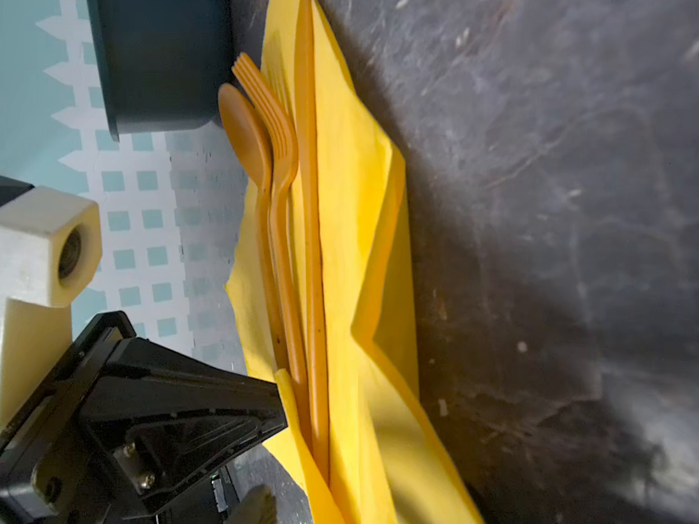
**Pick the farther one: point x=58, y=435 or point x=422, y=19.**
point x=58, y=435

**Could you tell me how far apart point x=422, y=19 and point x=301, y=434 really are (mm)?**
146 mm

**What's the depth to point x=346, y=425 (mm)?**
145 mm

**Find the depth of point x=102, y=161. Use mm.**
681 mm

